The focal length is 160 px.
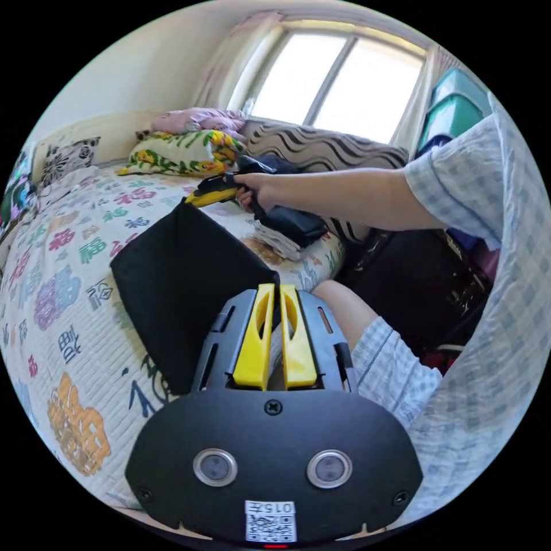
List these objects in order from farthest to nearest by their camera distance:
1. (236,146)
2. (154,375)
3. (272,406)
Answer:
(236,146), (154,375), (272,406)

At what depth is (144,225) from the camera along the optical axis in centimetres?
54.3

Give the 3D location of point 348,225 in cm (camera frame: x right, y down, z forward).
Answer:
(51.1, -40.5, 106.2)

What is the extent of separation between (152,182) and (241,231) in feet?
3.326

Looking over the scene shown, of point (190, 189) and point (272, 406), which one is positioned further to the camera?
point (190, 189)

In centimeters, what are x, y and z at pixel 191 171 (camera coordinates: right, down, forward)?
(-79.9, -103.5, 117.8)

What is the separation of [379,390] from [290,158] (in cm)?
149.3

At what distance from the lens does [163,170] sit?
43.18 inches

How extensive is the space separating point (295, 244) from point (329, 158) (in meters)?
0.870

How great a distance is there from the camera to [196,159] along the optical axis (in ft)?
3.454

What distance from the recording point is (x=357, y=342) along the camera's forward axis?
36.5 centimetres

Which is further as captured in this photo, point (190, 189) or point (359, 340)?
point (190, 189)

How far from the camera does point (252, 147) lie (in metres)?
1.200

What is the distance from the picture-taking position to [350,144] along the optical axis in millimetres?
839

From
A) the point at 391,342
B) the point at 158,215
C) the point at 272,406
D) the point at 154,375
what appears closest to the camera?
the point at 272,406

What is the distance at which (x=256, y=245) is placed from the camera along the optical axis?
0.693 metres

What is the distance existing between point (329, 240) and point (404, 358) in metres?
0.881

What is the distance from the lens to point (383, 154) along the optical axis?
0.753m

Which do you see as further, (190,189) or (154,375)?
(190,189)

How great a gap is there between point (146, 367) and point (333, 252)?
1036mm

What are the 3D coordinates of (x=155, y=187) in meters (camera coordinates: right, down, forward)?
(-0.868, -0.671, 0.840)

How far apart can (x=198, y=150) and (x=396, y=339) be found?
1.707 m

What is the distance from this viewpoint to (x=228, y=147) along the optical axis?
1.216 m
